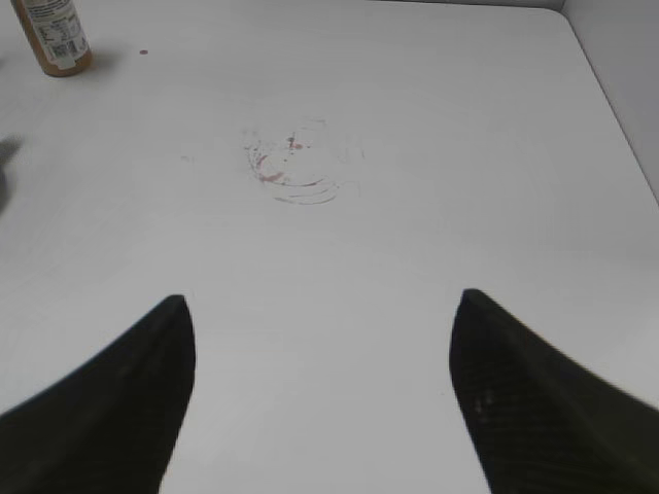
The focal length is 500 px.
Where along the depth axis is the spot at pixel (565, 198), counting from the camera? (in centimetres)

42.6 centimetres.

Could you check which is nearer to the camera, the spot at pixel (549, 467) or the spot at pixel (34, 74)?

The spot at pixel (549, 467).

The spot at pixel (565, 198) and the spot at pixel (58, 252): distance? (in centimetres)

40.3 centimetres.

